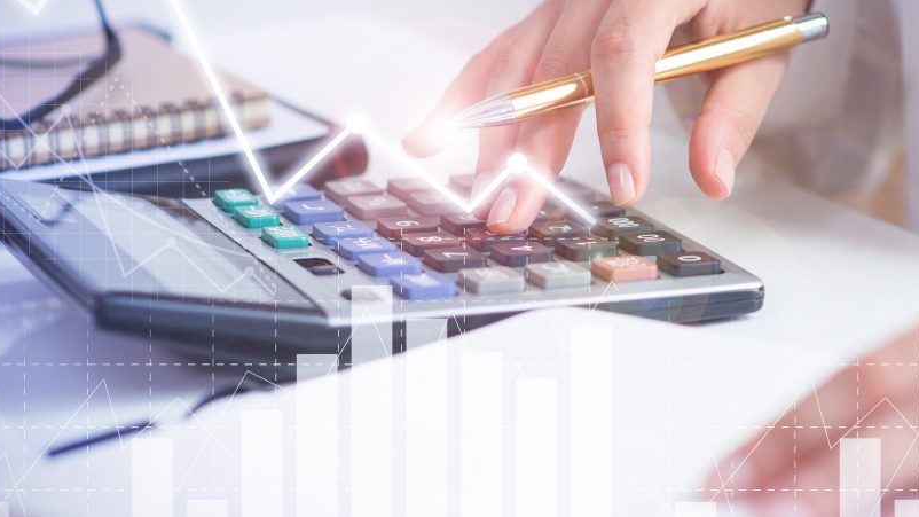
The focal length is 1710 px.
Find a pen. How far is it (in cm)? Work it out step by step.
Pixel: (666, 71)
Opposite edges: (454, 120), (827, 21)
Size in pixels = sqrt((827 - 454)^2 + (120 - 21)^2) = 386 px
Actual size: about 12.0 cm
Distance = focal length * actual size / size in pixels = 1710 * 12.0 / 386 = 53.2 cm
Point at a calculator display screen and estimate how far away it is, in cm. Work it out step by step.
Pixel: (147, 245)
Opposite edges: (14, 196), (301, 298)
Size in pixels = sqrt((301 - 14)^2 + (298 - 196)^2) = 305 px
Actual size: about 7.9 cm
Distance = focal length * actual size / size in pixels = 1710 * 7.9 / 305 = 44.3 cm
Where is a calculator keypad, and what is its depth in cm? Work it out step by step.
Pixel: (463, 242)
Opposite edges: (217, 206), (717, 261)
Size in pixels = sqrt((717 - 217)^2 + (261 - 206)^2) = 503 px
Actual size: about 14.0 cm
Distance = focal length * actual size / size in pixels = 1710 * 14.0 / 503 = 47.6 cm
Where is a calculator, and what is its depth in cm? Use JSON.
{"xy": [348, 260], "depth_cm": 46.0}
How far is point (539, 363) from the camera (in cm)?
42.7
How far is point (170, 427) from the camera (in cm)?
40.2
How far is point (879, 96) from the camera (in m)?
0.644
